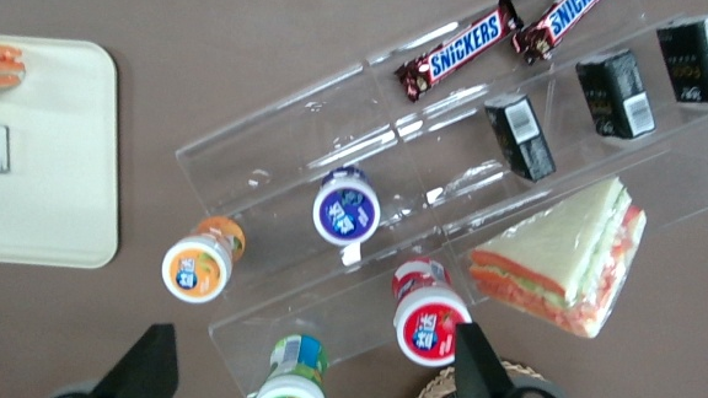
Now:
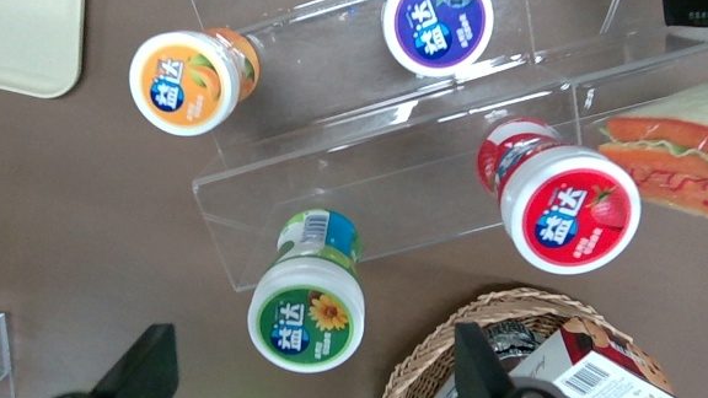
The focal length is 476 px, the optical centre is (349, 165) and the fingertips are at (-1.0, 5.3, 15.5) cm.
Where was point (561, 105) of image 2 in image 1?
[442, 242]
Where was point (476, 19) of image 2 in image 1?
[368, 208]
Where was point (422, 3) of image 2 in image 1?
[334, 204]
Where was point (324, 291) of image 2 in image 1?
[295, 396]
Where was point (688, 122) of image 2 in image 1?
[502, 256]
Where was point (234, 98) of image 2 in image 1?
[229, 271]
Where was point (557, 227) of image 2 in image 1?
[425, 338]
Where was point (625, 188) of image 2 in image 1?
[458, 310]
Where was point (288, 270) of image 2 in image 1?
[273, 385]
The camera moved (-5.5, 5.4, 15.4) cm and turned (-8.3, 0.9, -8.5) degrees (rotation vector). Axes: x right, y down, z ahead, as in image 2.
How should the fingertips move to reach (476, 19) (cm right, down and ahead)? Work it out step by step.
In image 1: (368, 208)
Lens distortion: small
With the camera's turn undone = (368, 208) rotated by (8.3, -0.9, 8.5) degrees = (359, 141)
Disparity in y = 141 - 19 = 122 px
Pixels from centre = 141 - 165 = -24 px
Depth = (focal length * move down - pixels from centre * move ahead) / disparity = (476 * 5.4 - (-24) * 15.4) / 122 = (2570.4 - (-369.6)) / 122 = 2940 / 122 = 24.1 cm
Right of the camera = (x - centre x) * depth / focal length = (476 - 349) * 24.1 / 476 = 6.4 cm
Down from the camera = (y - centre y) * depth / focal length = (19 - 165) * 24.1 / 476 = -7.4 cm
From the fingertips = (right, down, depth) - fingertips = (6.4, -7.4, 24.1) - (-1.0, 5.3, 15.5) = (7.4, -12.7, 8.6) cm
Between the fingers? no
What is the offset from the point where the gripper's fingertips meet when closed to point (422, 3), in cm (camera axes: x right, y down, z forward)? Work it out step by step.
In image 1: (334, 204)
Lens distortion: small
With the camera's turn undone = (334, 204) rotated by (8.3, -0.9, 8.5) degrees = (326, 132)
Disparity in y = 132 - 3 = 129 px
Pixels from centre = 132 - 165 = -33 px
Depth = (focal length * move down - pixels from centre * move ahead) / disparity = (476 * 5.4 - (-33) * 15.4) / 129 = (2570.4 - (-508.2)) / 129 = 3078.6 / 129 = 23.9 cm
Right of the camera = (x - centre x) * depth / focal length = (422 - 349) * 23.9 / 476 = 3.7 cm
Down from the camera = (y - centre y) * depth / focal length = (3 - 165) * 23.9 / 476 = -8.1 cm
From the fingertips = (right, down, depth) - fingertips = (3.7, -8.1, 23.9) - (-1.0, 5.3, 15.5) = (4.7, -13.4, 8.4) cm
Between the fingers? no
